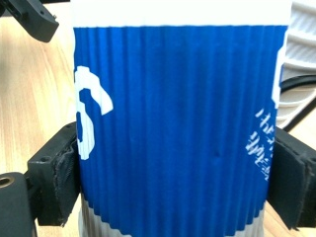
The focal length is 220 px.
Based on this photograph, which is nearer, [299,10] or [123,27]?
[123,27]

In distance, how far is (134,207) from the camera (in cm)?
5.7

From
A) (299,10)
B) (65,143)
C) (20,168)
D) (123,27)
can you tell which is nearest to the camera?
(123,27)

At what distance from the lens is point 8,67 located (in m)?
0.285

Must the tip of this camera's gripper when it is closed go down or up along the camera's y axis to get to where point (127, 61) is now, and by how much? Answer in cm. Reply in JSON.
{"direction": "up", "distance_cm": 1.9}

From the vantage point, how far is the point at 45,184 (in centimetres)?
6.3

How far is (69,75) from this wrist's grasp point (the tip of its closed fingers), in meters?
0.228

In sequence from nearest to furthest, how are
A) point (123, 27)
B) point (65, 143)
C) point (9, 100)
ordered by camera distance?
point (123, 27), point (65, 143), point (9, 100)

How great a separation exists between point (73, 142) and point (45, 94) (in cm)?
22.1

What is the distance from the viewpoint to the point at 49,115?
0.242 m

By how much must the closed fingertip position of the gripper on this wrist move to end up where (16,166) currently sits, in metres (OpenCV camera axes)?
(-0.138, 0.039, 0.084)

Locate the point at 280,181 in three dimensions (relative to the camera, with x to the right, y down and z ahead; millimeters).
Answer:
(42, 21, 75)

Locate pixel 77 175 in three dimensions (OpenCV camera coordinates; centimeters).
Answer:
(-2.9, 2.1, 7.7)

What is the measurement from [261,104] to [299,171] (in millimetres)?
29

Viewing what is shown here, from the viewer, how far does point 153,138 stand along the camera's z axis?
52 millimetres

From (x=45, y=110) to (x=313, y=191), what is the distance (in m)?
0.256

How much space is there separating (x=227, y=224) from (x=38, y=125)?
230mm

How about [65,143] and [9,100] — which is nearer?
[65,143]

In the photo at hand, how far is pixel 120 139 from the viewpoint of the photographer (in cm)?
5.4

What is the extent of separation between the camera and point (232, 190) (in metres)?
0.058

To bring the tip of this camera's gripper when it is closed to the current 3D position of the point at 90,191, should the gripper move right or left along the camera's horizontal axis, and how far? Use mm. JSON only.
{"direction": "left", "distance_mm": 25}

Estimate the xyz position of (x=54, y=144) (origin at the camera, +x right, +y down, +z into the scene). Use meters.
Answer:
(-0.035, 0.009, 0.072)

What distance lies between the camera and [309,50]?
0.118 meters

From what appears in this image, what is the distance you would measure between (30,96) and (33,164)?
0.773 ft

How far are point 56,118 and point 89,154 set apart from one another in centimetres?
20.3

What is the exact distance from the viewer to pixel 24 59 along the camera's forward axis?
0.301 metres

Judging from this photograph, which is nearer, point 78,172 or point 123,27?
point 123,27
